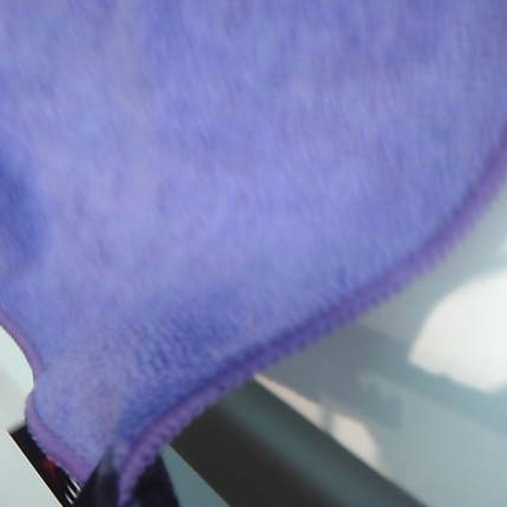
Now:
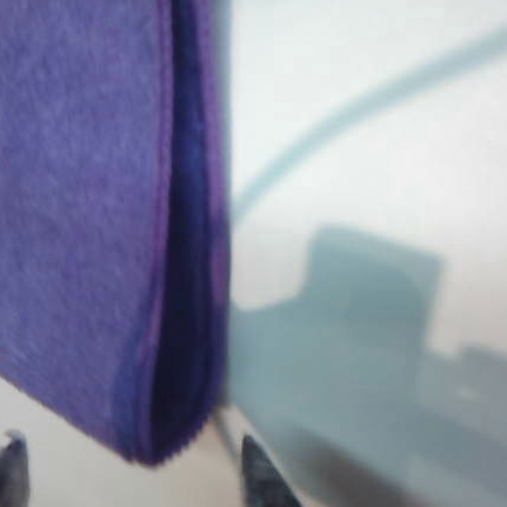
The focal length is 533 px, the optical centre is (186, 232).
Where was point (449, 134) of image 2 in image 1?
out of view
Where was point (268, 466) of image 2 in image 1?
on the gripper
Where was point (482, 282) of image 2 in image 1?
out of view
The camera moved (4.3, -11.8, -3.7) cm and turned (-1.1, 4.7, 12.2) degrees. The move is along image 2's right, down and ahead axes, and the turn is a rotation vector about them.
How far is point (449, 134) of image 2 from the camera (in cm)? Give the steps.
In image 1: out of view, so can't triangulate
Depth ≈ 9.0 cm
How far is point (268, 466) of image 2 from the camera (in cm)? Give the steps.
In image 1: it moves with the camera, so can't triangulate
Depth ≈ 8.7 cm
